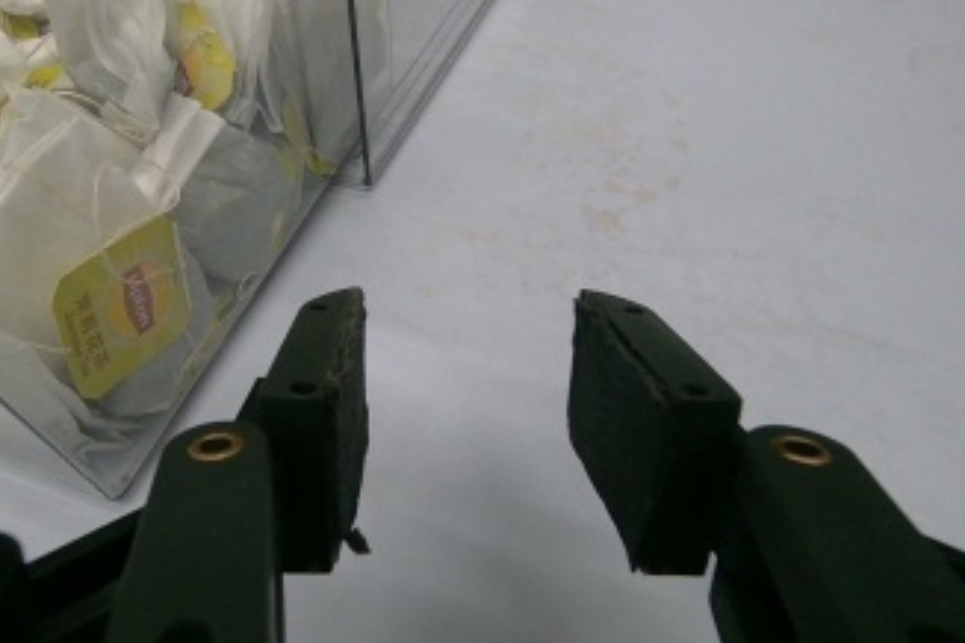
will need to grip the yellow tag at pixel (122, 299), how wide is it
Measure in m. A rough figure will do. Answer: Around 0.03 m across.
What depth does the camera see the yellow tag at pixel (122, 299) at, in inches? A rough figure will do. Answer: 5 in.
